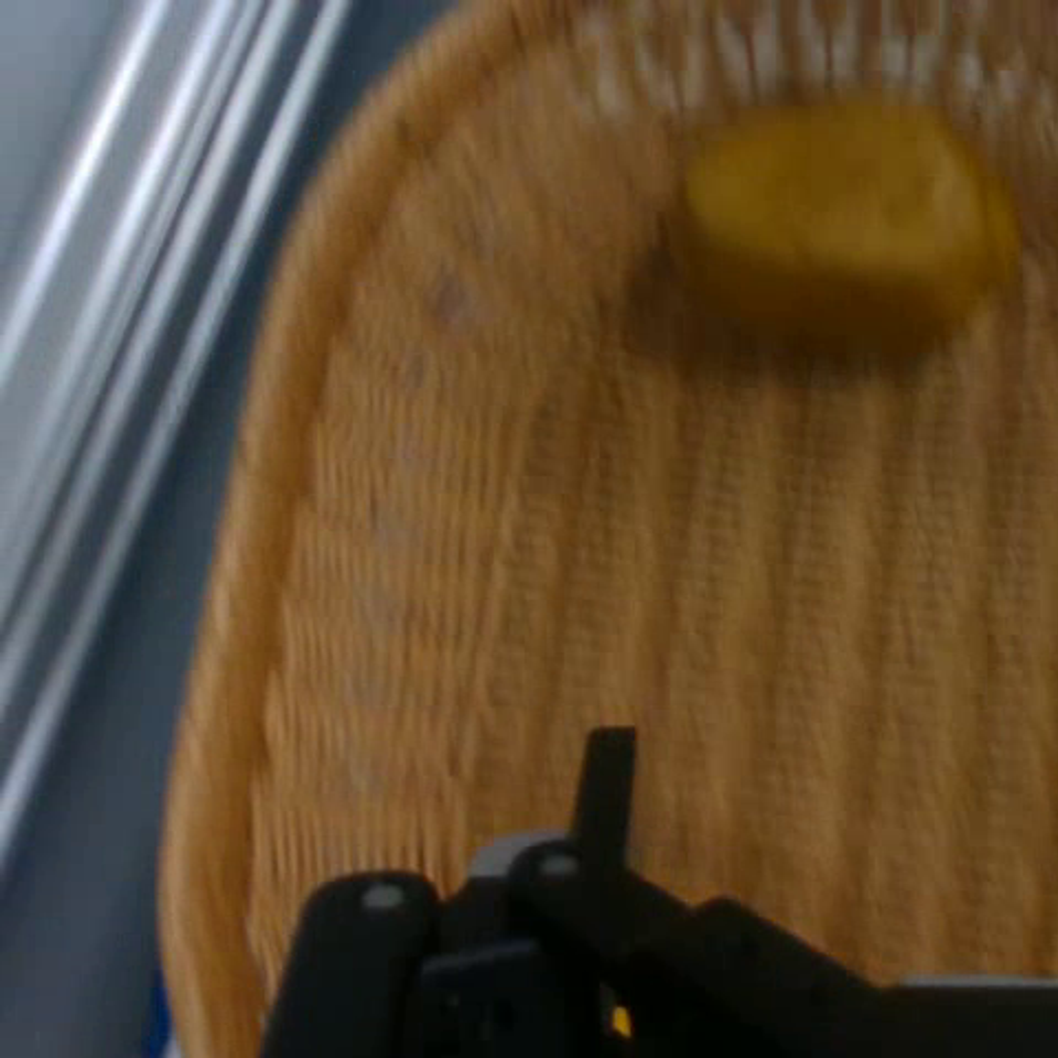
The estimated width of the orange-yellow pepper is 87 mm.
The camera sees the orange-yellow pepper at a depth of 344 mm.
